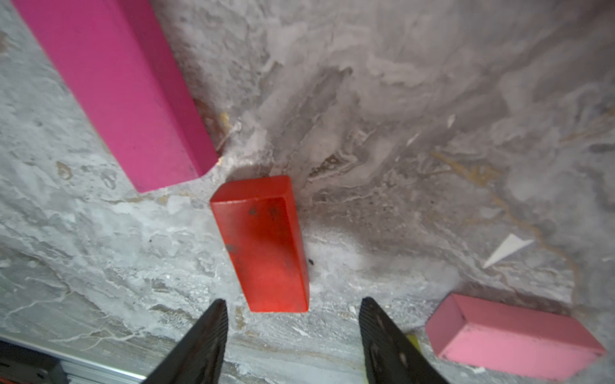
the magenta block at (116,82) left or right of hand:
Left
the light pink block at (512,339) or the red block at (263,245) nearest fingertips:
The red block
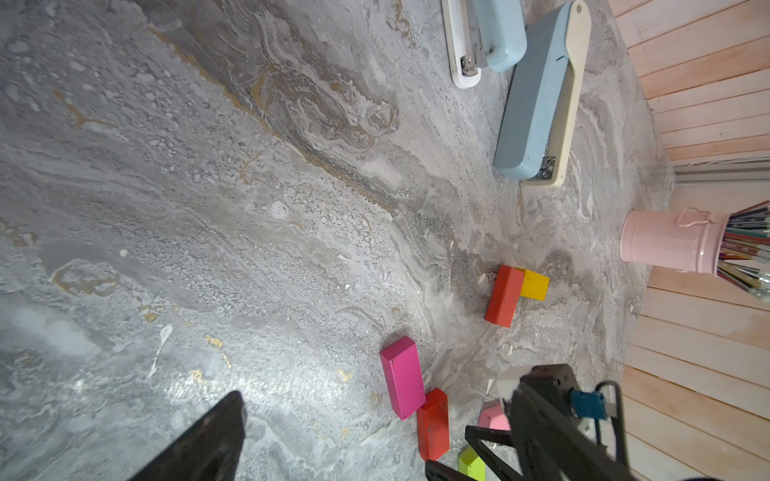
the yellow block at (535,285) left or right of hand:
Right
